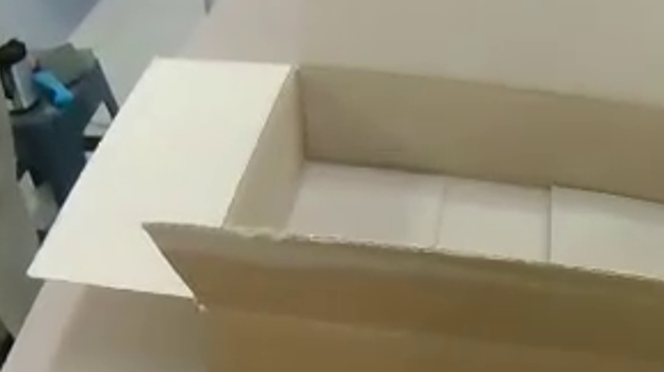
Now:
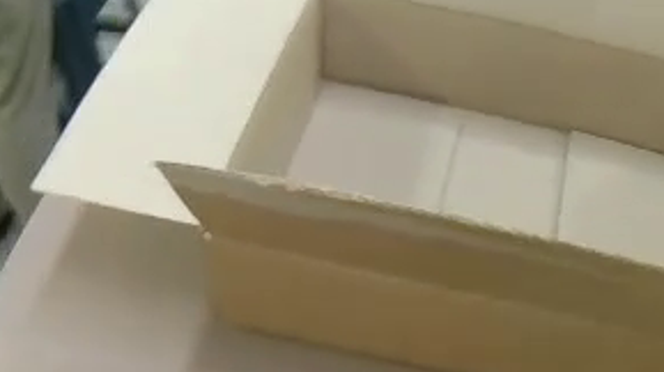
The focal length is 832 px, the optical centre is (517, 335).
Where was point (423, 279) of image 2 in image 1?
[418, 326]
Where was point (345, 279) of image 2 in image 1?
[342, 336]
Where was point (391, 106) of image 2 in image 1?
[375, 179]
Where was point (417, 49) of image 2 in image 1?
[394, 119]
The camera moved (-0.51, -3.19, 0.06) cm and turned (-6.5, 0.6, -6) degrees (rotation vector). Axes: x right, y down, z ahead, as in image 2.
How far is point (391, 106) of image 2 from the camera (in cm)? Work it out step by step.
In image 1: (375, 179)
Lens distortion: too large to triangulate
Estimated depth ≈ 68.1 cm
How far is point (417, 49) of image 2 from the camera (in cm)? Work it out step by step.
In image 1: (394, 119)
Lens distortion: too large to triangulate
Estimated depth ≈ 64.1 cm
